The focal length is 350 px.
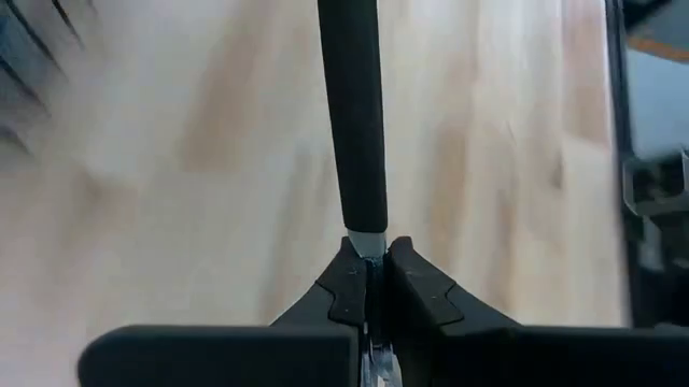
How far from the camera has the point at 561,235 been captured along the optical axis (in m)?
0.27

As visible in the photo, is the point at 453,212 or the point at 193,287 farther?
the point at 453,212

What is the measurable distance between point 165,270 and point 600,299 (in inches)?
12.32

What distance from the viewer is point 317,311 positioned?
0.208ft

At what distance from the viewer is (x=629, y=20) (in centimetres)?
35.4

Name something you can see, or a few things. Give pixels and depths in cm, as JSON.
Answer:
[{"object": "black-handled screwdriver", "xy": [352, 112], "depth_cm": 8.0}]

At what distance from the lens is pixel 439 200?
0.26 metres

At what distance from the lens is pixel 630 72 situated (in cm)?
33.1

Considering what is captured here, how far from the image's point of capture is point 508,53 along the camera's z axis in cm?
30.8

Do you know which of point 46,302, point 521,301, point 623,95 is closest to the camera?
point 46,302

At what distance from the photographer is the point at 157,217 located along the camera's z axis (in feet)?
0.70

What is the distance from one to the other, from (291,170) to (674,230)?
29.1cm

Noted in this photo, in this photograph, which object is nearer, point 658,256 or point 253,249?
point 253,249

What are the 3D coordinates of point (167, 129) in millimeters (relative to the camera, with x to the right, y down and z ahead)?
(-117, -44, 227)

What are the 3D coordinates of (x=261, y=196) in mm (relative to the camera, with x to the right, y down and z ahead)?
(-56, 0, 230)

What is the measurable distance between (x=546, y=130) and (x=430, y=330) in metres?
0.29

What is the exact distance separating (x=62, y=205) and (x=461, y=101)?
285 millimetres

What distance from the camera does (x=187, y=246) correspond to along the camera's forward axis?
21.3 centimetres
